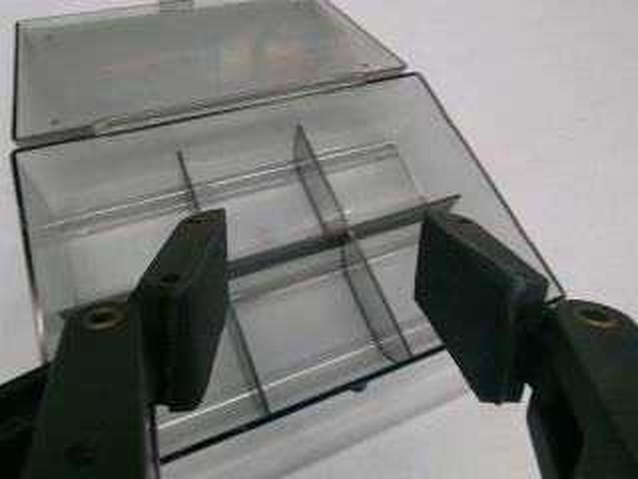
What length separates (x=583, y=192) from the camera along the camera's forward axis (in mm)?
258

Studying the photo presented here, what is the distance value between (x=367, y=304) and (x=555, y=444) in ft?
0.41

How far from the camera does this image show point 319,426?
174mm

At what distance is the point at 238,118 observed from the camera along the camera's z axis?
0.648ft

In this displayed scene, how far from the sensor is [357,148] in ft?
0.78

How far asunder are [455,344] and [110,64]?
0.23m

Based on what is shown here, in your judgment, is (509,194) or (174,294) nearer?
(174,294)

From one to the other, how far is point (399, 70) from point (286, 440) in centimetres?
17.9

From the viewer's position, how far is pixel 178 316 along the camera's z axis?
7.3cm

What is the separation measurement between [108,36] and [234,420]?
22.2cm

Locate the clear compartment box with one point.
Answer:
(272, 248)

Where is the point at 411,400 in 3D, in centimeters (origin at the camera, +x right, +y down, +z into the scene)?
(3.9, 6.8, 18.6)

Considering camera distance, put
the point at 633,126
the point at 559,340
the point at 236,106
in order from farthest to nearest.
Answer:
the point at 633,126, the point at 236,106, the point at 559,340

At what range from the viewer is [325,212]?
0.683 feet

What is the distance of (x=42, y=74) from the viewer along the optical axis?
0.22m

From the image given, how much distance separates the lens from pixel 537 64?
0.30m

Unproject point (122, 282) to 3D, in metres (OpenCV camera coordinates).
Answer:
(-0.085, 0.019, 0.183)

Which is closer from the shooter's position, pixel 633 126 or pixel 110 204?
pixel 110 204
